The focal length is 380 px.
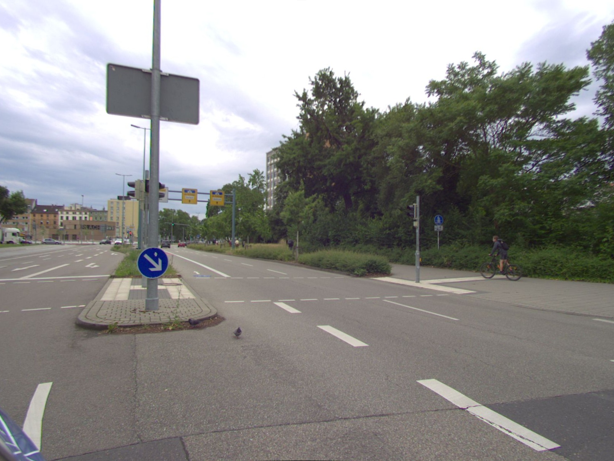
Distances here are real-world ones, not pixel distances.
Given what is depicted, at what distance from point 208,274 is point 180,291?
5.94 metres

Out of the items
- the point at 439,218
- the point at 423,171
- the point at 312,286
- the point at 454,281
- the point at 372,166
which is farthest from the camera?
the point at 372,166

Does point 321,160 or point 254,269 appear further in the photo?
point 321,160

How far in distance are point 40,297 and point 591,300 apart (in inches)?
600

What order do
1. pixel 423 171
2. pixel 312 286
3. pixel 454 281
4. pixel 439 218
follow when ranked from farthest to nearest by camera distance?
1. pixel 423 171
2. pixel 439 218
3. pixel 454 281
4. pixel 312 286

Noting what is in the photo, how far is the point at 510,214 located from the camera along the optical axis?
1848 centimetres

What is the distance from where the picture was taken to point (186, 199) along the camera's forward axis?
44571 mm

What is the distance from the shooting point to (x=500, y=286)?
14.5 metres

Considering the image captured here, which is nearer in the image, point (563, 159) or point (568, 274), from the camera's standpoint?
point (568, 274)

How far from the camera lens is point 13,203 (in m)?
68.0

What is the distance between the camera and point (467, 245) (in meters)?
21.6

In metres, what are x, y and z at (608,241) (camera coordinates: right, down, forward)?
(12.20, 0.41, 15.61)

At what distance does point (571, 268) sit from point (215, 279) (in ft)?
48.3

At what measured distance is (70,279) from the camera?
14.0 metres

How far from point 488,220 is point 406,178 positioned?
5.74 meters

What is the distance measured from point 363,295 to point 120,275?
8790 millimetres

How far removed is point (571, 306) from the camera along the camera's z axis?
34.4 feet

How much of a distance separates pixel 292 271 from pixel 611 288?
1372 cm

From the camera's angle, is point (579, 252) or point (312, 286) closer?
point (312, 286)

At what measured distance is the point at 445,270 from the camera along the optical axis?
69.6 feet

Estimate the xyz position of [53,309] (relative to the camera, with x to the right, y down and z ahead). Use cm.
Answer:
(-522, 159, 788)

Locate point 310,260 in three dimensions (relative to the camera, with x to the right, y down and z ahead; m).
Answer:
(0.24, 1.79, 23.45)

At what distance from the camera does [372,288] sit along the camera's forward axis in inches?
546
